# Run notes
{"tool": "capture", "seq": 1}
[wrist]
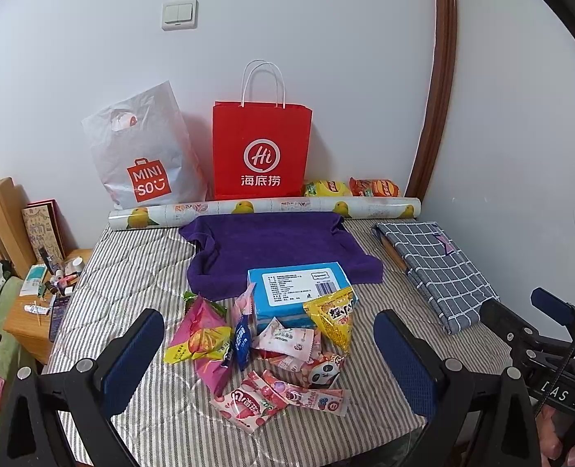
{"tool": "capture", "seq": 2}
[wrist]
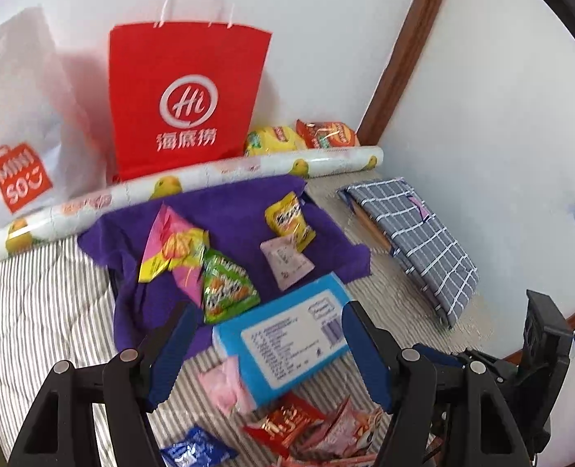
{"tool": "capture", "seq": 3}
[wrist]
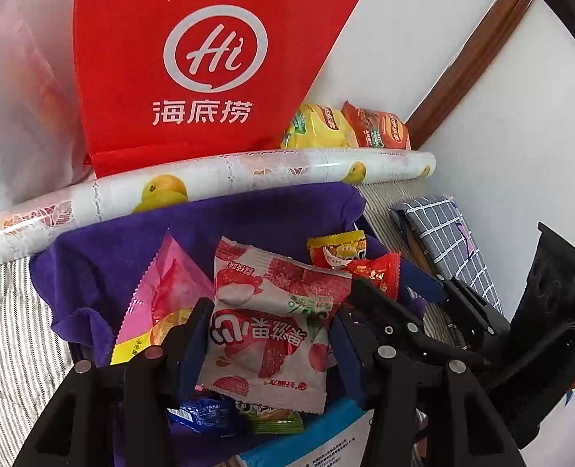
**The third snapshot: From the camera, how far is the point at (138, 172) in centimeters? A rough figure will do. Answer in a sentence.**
The point at (138, 172) sits about 18 centimeters away.

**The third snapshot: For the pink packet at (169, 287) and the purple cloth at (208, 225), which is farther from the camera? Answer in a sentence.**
The purple cloth is the more distant one.

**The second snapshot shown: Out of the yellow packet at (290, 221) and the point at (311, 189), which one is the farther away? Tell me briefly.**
Probably the point at (311, 189).

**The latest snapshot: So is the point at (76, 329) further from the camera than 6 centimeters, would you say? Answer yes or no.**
Yes

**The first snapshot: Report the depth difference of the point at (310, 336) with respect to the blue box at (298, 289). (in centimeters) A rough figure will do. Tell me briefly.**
Approximately -6 centimeters.

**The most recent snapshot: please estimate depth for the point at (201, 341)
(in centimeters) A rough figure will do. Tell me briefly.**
9 centimeters, roughly.

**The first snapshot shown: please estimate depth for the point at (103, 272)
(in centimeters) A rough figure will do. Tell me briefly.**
Somewhere near 41 centimeters.

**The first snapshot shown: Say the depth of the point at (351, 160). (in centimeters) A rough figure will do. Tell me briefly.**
77 centimeters or so.

